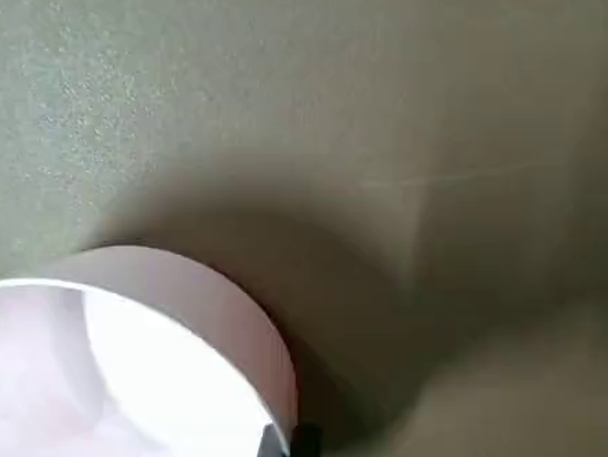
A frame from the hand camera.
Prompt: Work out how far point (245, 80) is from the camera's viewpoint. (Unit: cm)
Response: 14.6cm.

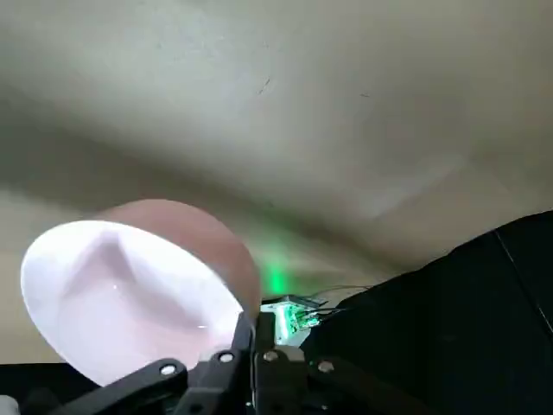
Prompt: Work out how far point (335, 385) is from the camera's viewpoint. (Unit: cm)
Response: 9.3cm.

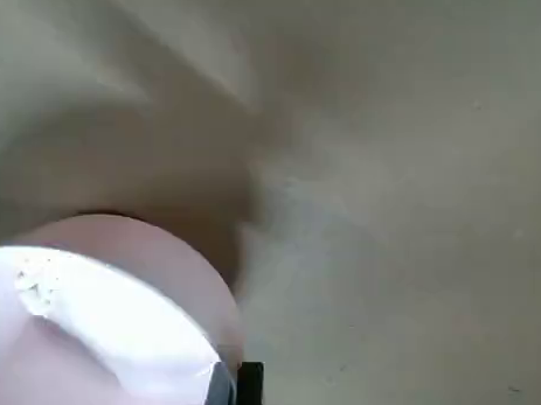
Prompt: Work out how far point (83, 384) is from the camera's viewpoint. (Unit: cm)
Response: 19.3cm.

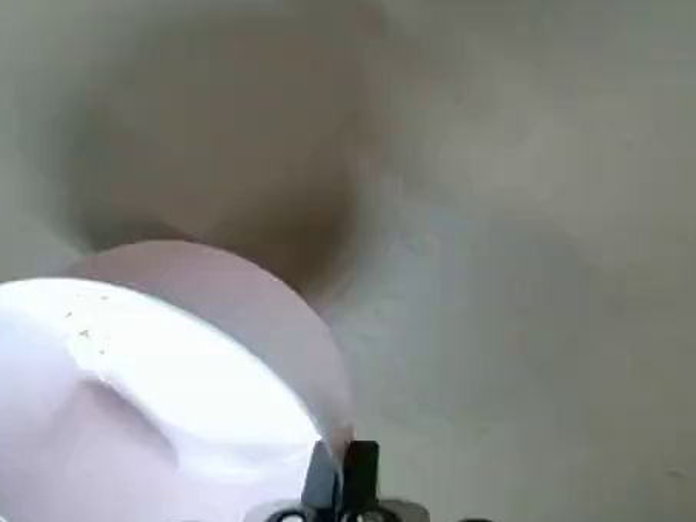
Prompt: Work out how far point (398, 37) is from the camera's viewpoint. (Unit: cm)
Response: 17.1cm.

